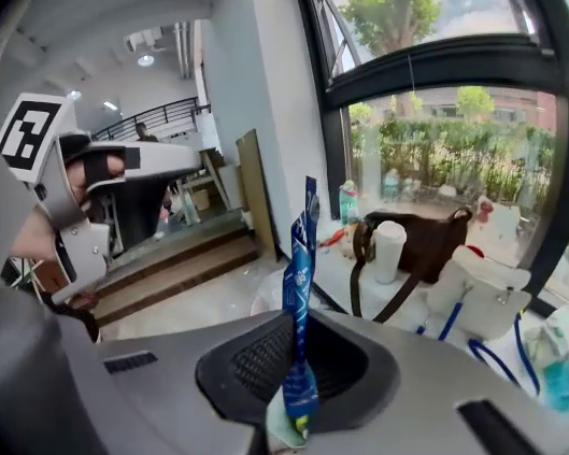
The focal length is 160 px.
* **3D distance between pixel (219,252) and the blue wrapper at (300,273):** 1.46 metres
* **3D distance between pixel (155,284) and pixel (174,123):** 6.13 metres
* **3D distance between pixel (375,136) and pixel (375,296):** 0.71 metres
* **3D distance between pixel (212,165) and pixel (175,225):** 0.86 metres
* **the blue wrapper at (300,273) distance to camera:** 0.10 metres
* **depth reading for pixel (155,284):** 1.15 metres
